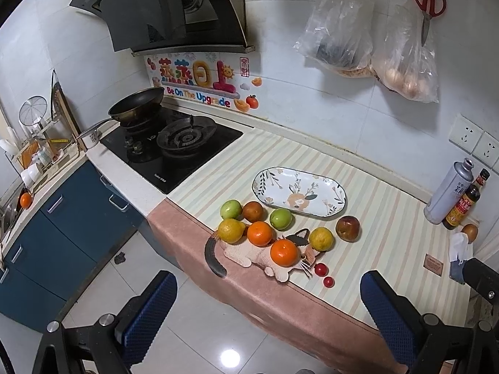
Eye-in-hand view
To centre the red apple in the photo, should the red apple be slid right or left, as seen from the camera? left
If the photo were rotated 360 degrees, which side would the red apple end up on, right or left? right
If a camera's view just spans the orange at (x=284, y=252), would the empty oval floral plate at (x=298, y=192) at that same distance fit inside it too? no
